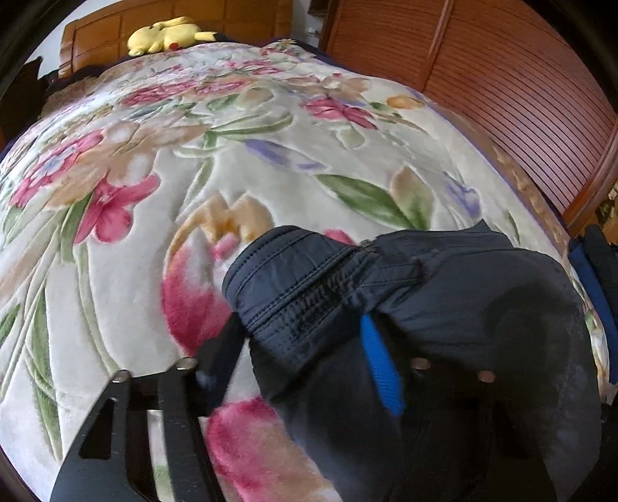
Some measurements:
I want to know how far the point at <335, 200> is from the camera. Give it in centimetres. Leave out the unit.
19.4

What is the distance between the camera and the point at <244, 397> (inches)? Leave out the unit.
4.0

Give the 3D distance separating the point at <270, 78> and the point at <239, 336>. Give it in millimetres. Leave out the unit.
559

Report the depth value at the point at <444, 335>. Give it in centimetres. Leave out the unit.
9.7

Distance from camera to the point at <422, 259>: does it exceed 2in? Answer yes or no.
Yes.

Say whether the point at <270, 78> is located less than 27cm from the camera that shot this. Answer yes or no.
No.

